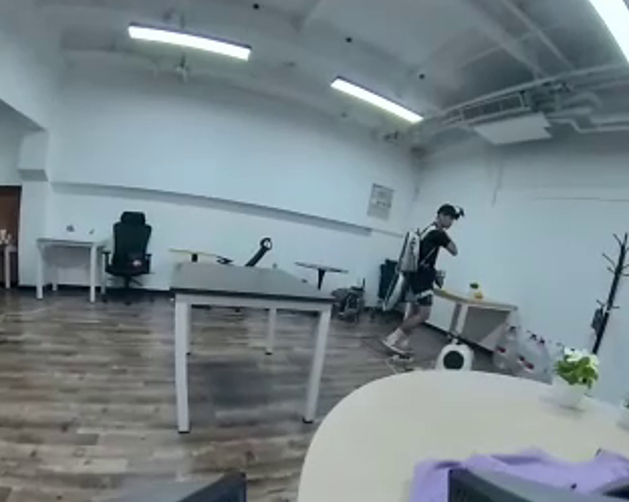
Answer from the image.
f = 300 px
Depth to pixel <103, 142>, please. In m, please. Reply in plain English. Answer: Roughly 3.78 m.
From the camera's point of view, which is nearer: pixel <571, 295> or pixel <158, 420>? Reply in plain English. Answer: I'd say pixel <158, 420>.
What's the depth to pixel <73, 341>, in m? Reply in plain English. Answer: Close to 2.17 m.
